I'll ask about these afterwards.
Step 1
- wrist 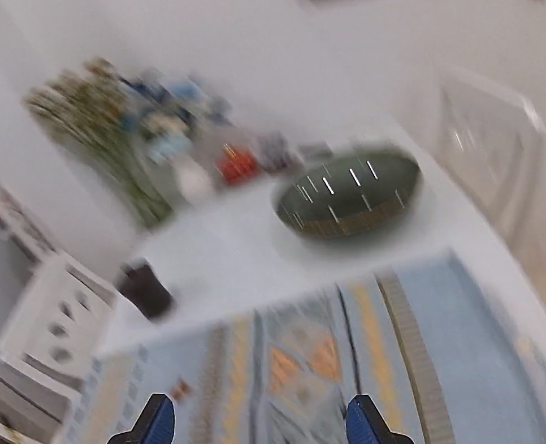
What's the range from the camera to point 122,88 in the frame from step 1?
80.5 centimetres
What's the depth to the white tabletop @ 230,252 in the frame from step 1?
70.3 centimetres
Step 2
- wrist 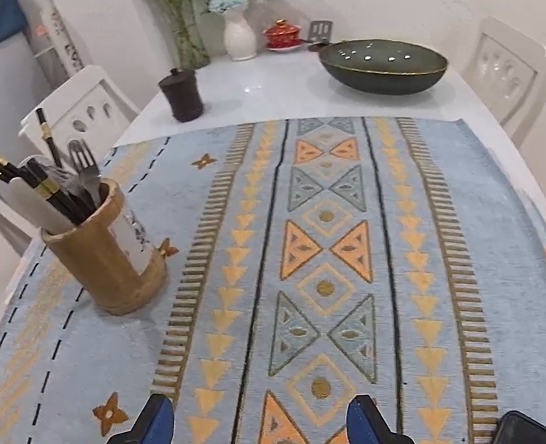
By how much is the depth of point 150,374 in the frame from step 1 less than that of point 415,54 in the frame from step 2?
16.3 centimetres
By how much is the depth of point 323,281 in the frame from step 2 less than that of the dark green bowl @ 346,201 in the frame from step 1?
29.8 centimetres
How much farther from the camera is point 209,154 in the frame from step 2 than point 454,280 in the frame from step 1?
14.7 centimetres
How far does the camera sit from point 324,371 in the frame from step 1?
38.6 centimetres
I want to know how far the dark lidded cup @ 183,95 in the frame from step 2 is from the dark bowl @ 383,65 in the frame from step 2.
41.5 centimetres
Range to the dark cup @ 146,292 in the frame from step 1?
58.3 centimetres
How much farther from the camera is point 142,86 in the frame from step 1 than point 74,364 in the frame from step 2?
50.5 centimetres
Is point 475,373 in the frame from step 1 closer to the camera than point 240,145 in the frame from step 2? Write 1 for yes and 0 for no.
1
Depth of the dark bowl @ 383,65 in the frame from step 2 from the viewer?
67.5 centimetres
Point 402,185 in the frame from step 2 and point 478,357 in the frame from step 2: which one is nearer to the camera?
point 478,357 in the frame from step 2
